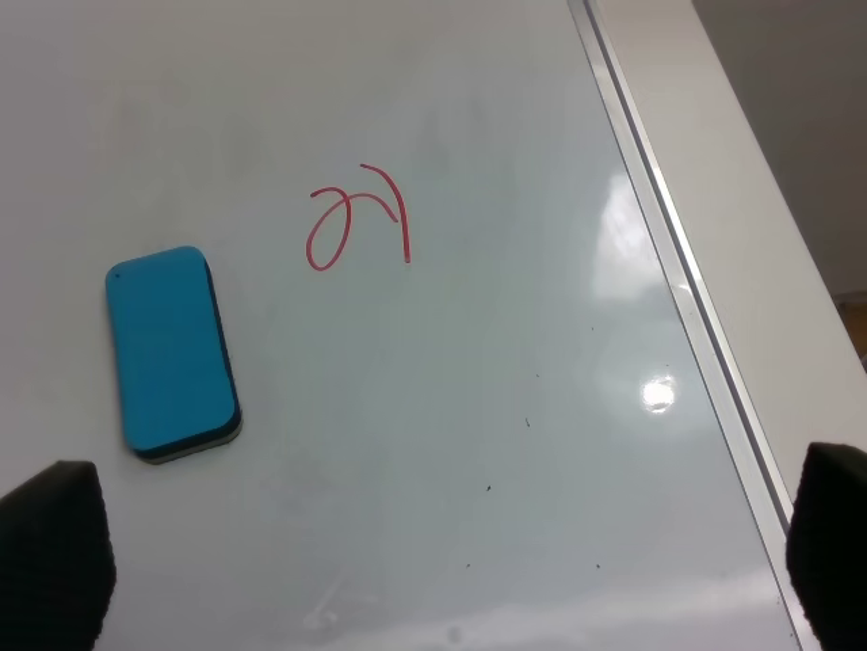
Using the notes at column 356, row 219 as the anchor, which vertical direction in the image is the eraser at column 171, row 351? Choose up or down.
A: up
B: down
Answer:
B
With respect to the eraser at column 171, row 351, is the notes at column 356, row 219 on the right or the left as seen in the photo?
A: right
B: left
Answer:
A
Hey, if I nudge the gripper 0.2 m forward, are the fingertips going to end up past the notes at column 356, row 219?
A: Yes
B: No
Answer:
B
